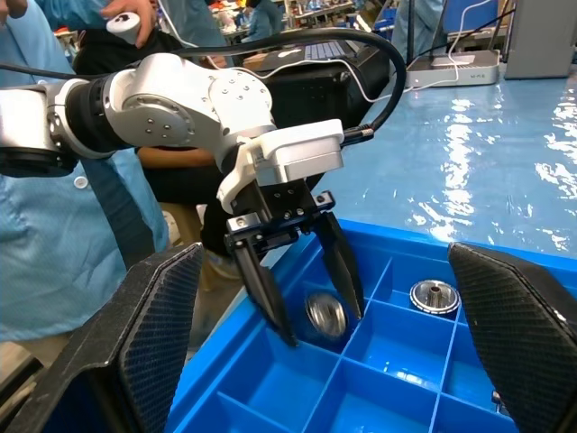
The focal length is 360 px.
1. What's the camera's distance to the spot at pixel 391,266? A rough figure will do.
~261 mm
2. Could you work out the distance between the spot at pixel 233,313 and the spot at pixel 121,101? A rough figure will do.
~172 mm
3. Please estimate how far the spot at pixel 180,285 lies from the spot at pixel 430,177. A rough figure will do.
~436 mm
